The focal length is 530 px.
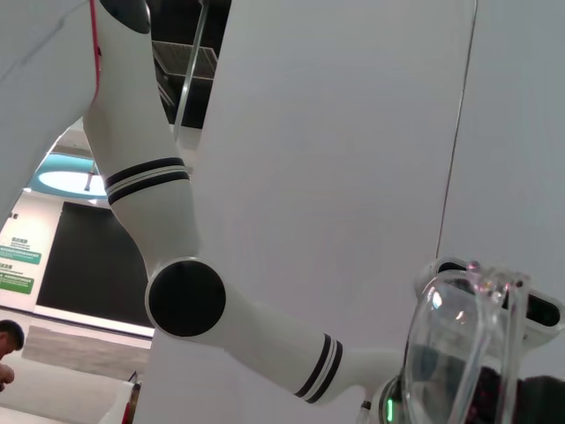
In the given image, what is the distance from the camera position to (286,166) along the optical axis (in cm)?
78.6

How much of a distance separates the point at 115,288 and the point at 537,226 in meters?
4.648

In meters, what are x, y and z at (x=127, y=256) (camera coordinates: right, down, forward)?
(-1.491, 0.399, 4.975)

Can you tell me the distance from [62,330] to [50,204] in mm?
1199

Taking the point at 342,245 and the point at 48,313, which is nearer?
the point at 342,245

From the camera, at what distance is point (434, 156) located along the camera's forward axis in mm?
763

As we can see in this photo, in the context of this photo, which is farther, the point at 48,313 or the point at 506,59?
the point at 48,313

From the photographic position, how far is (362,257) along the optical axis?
748mm

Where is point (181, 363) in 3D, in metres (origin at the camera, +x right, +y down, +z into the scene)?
(-0.150, 0.209, 0.750)

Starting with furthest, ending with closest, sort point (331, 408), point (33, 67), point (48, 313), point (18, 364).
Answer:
point (48, 313), point (18, 364), point (331, 408), point (33, 67)

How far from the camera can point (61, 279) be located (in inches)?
195.72

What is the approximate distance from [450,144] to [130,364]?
13.154ft

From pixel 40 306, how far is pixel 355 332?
4.865m

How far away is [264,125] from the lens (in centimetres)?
80.2

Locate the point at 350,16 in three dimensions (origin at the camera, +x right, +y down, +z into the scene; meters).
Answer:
(0.095, -0.300, 0.818)

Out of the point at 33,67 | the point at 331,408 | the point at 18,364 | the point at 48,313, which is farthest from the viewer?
the point at 48,313

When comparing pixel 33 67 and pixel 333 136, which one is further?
pixel 333 136

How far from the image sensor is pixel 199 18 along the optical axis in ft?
11.173

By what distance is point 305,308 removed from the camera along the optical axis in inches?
29.32

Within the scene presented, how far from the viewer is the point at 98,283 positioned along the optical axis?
16.188ft

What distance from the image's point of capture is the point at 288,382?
0.461 metres

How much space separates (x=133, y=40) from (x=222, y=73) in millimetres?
420

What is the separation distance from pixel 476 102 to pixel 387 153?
14.6 centimetres
